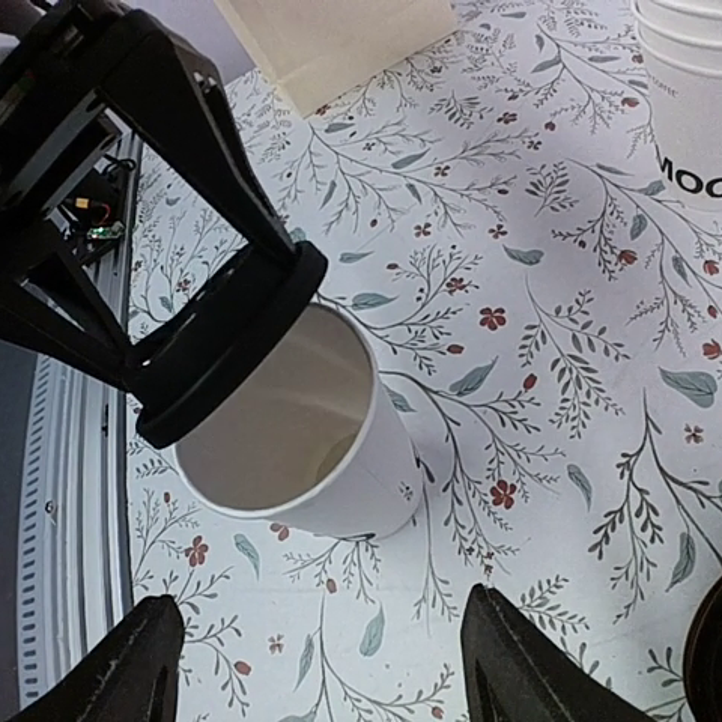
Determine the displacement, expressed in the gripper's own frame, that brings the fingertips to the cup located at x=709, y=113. 205 mm right / 121 mm up / 161 mm forward
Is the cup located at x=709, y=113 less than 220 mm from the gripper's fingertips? no
